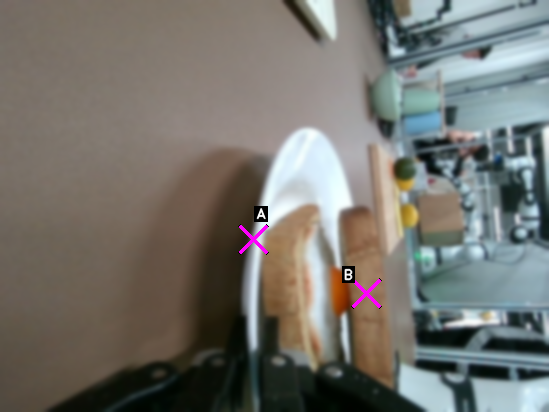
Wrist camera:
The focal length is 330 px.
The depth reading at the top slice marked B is 0.186 m.
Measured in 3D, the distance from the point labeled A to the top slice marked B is 0.079 m.
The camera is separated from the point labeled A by 0.149 m.
